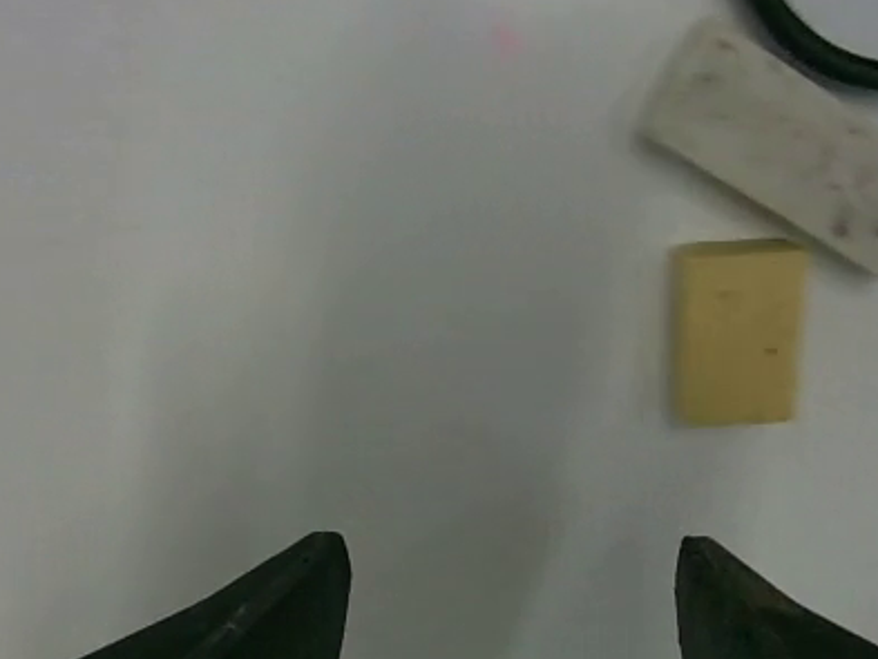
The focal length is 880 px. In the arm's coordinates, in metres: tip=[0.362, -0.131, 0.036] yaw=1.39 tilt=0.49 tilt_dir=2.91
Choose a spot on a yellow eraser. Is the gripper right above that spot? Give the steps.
Yellow eraser: pixel (738, 333)
Spot straight below the gripper: (510, 480)
Error right in the image ≈ 0.042 m
Error up in the image ≈ 0.032 m
Image right, in the arm's axes = (cos(yaw), sin(yaw)) = (cos(1.39), sin(1.39)) = (0.180, 0.984)
Image up, in the arm's axes = (-sin(yaw), cos(yaw)) = (-0.984, 0.180)
Move = error right · image right + error up · image up = 0.042 · (0.180, 0.984) + 0.032 · (-0.984, 0.180) = (-0.024, 0.047) m
New position = tip + move = (0.362, -0.131) + (-0.024, 0.047) = (0.338, -0.084) m
Distance to move = √((-0.024)² + 0.047²) = 0.053 m
Lined up (within 0.02 m)? 0.053 ≥ 0.02, so no
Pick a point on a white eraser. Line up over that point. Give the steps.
White eraser: pixel (800, 146)
Spot straight below the gripper: (510, 480)
Error right in the image ≈ 0.049 m
Error up in the image ≈ 0.065 m
Image right, in the arm's axes = (cos(yaw), sin(yaw)) = (cos(1.39), sin(1.39)) = (0.180, 0.984)
Image up, in the arm's axes = (-sin(yaw), cos(yaw)) = (-0.984, 0.180)
Move = error right · image right + error up · image up = 0.049 · (0.180, 0.984) + 0.065 · (-0.984, 0.180) = (-0.055, 0.060) m
New position = tip + move = (0.362, -0.131) + (-0.055, 0.060) = (0.307, -0.071) m
Distance to move = √((-0.055)² + 0.060²) = 0.081 m
Lined up to begin with (within 0.02 m)? 0.081 ≥ 0.02, so no
